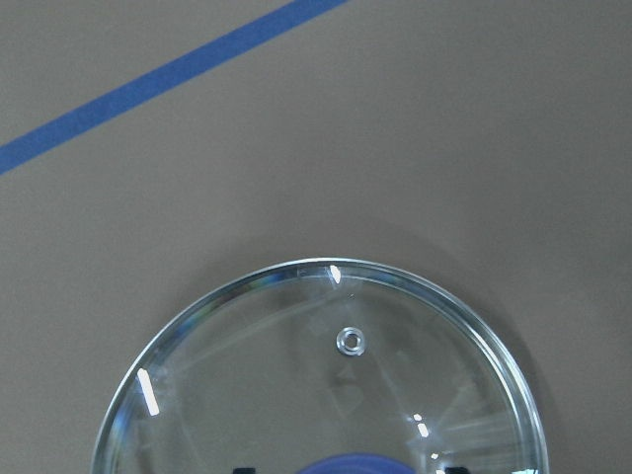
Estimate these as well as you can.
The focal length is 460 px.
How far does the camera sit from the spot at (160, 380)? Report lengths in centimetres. About 19 centimetres.
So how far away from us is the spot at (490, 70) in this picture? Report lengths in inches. About 8 inches.
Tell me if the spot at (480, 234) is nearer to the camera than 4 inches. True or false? False.
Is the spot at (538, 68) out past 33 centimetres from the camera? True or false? False.
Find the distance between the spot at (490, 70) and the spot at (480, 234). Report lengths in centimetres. About 7 centimetres.
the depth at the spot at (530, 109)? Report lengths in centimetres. About 20 centimetres.
